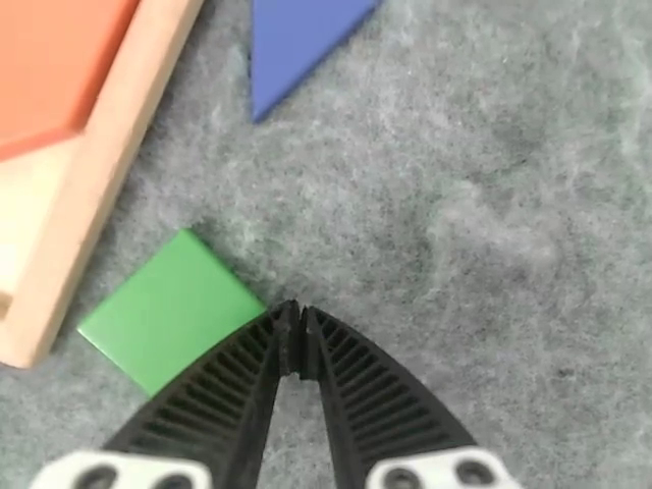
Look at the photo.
viewer distance to the blue-violet triangle near column 296, row 35: 115 mm.
camera-nearest of the surface at column 381, row 472 and the tray near column 97, row 195: The surface at column 381, row 472.
the green square near column 168, row 321 distance from lens: 112 mm.
